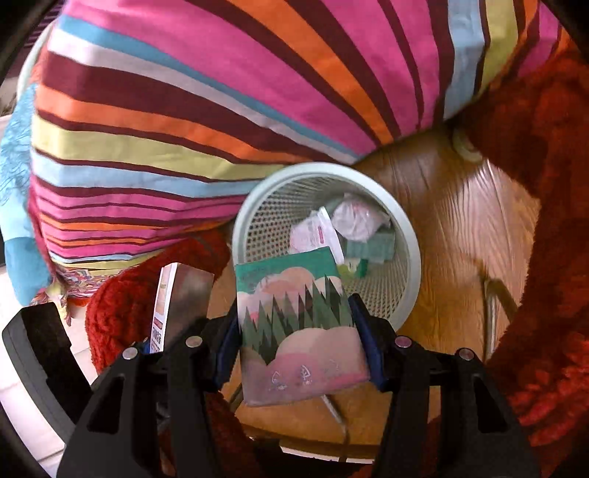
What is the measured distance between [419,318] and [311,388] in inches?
18.20

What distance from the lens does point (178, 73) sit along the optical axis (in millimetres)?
76

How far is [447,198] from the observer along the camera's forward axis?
0.367 m

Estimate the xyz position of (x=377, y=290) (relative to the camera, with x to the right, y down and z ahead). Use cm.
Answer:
(13.1, 8.2, 35.4)

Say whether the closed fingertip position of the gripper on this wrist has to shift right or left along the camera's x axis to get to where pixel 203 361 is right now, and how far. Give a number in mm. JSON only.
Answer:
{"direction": "left", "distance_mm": 36}

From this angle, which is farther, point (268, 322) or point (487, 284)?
point (487, 284)

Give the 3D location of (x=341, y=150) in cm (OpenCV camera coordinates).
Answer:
(4.9, -10.4, 24.1)

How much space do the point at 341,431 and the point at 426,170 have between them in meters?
0.880

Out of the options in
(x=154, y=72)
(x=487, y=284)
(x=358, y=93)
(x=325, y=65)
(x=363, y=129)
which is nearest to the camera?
(x=154, y=72)

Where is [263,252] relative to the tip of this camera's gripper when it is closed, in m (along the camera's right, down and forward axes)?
(-0.057, -0.019, 0.229)

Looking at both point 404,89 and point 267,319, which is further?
point 404,89

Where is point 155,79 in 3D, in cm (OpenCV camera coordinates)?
(-7.1, -8.0, 7.3)

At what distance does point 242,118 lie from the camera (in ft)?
0.430

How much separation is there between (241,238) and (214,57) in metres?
0.253

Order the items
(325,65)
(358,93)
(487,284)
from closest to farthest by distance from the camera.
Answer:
(325,65) < (358,93) < (487,284)

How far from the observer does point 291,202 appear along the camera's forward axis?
35.2 centimetres

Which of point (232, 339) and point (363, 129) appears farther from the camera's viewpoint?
point (363, 129)

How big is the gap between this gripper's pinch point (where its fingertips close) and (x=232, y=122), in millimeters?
125

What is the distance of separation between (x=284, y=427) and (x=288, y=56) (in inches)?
43.72

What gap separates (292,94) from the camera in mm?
120

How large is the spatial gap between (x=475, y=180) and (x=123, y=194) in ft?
1.772

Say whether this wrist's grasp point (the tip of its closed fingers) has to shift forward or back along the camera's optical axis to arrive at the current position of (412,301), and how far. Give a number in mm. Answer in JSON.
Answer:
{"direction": "forward", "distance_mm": 94}

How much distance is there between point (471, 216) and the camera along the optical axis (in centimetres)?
35.0

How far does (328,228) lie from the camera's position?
36.2cm

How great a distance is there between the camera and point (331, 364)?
0.080m

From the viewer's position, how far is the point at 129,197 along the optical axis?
0.544ft

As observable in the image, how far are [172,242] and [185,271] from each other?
0.266m
